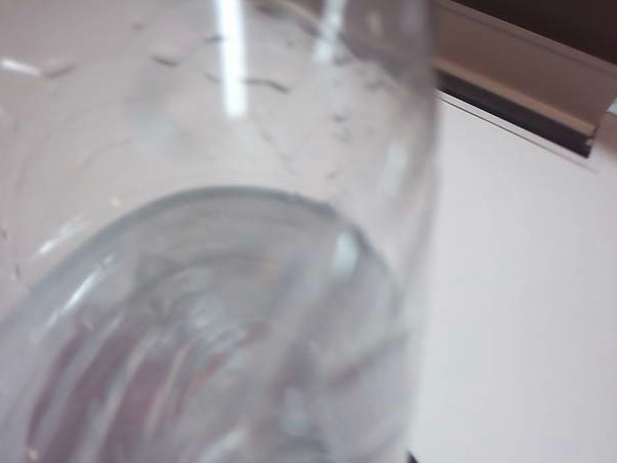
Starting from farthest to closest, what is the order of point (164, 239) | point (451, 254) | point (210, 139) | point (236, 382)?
point (210, 139), point (451, 254), point (164, 239), point (236, 382)

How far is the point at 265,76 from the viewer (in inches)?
15.59

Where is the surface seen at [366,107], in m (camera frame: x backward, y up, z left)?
(-0.398, 0.107, -0.050)

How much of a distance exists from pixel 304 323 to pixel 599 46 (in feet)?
1.46

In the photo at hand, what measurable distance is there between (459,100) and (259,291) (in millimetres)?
310

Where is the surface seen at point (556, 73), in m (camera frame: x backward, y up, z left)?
(-0.463, 0.157, -0.247)

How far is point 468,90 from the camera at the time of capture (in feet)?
1.53

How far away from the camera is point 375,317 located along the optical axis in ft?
0.76

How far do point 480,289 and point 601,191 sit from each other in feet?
0.61

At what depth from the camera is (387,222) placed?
288 millimetres

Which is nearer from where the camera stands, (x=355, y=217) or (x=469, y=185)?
(x=355, y=217)

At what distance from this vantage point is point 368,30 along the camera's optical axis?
50.7cm

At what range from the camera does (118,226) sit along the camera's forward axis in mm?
246

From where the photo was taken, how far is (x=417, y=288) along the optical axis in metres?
0.25

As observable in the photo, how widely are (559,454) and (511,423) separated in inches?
0.86

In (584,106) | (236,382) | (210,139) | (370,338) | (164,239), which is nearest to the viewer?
(236,382)

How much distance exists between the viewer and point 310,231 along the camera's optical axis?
27.4 cm

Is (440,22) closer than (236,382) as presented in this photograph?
No

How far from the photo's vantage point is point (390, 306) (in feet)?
0.78

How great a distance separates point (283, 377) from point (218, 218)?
10.6 cm

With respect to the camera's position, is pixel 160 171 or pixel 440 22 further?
pixel 440 22

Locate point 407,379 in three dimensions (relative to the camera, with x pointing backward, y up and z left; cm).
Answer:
(-20.7, -6.6, -4.4)

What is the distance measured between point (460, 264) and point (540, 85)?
303mm
